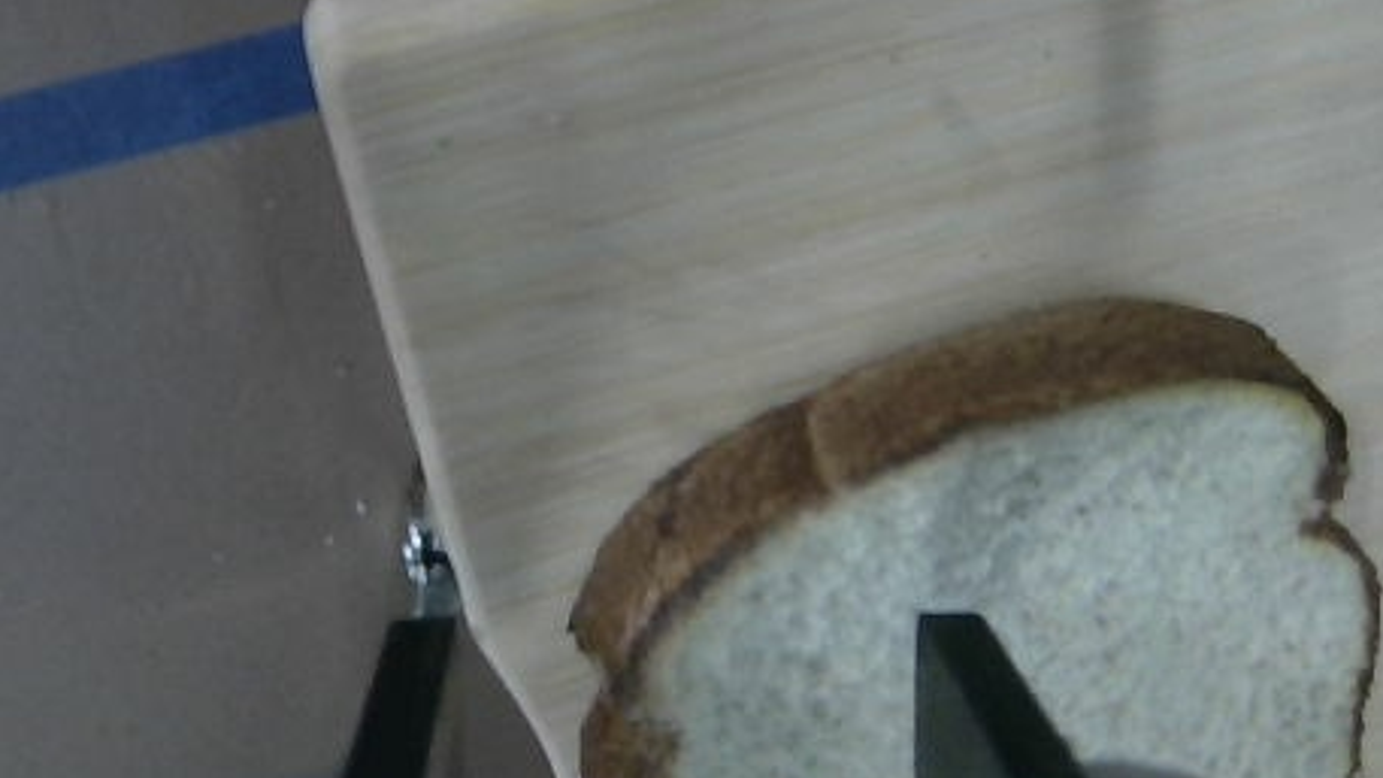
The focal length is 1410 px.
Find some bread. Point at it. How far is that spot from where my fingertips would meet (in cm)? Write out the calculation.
Where the fingertips would meet: at (684, 691), depth: about 16.0 cm
Bread: at (1103, 473), depth: about 16.0 cm
Forward = object depth - fingertip depth = 16.0 - 16.0 = 0.0 cm
Right of the fingertips: about 4.8 cm
Down from the fingertips: about -2.5 cm
Straight-line distance = sqrt(forward^2 + right^2 + down^2) = sqrt(0.0^2 + 4.8^2 + (-2.5)^2) = 5.4 cm
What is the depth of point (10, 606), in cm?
16.7
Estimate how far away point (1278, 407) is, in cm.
16.0
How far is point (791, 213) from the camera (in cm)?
15.0
